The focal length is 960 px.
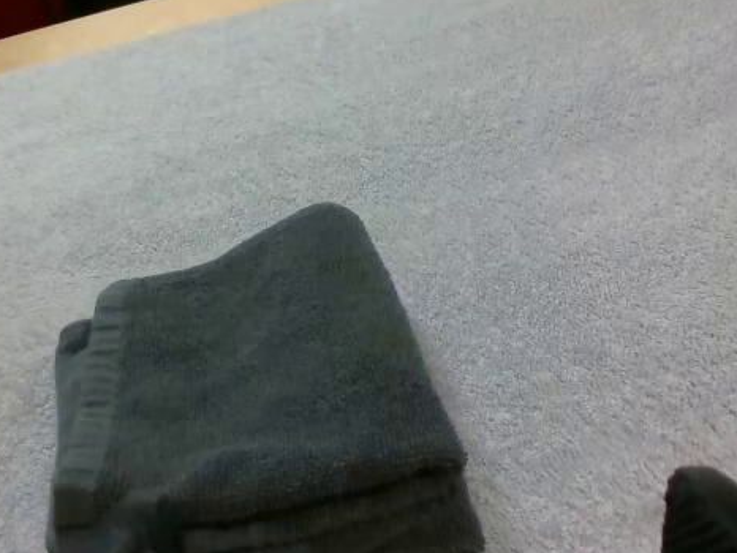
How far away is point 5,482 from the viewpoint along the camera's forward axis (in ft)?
1.32

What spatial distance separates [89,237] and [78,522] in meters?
0.21

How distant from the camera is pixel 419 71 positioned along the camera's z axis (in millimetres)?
565

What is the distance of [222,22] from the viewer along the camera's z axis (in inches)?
25.35

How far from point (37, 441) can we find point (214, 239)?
0.438ft

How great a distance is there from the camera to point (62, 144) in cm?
57.7

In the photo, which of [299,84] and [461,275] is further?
[299,84]

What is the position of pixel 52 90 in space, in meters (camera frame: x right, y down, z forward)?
(-0.200, -0.117, 0.622)

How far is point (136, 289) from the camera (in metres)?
0.41

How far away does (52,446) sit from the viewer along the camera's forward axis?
1.359 ft

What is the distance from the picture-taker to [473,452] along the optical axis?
0.37m

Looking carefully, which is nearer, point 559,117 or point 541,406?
point 541,406

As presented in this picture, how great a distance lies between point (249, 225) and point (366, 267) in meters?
0.14

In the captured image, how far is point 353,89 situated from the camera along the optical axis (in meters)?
0.56

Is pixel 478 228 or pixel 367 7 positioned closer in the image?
pixel 478 228

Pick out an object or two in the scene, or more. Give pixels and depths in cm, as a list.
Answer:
- folded towel [255,413]: 34.4 cm

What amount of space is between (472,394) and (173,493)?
0.14 meters

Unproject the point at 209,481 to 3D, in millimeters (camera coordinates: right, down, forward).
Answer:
(-53, 68, 318)
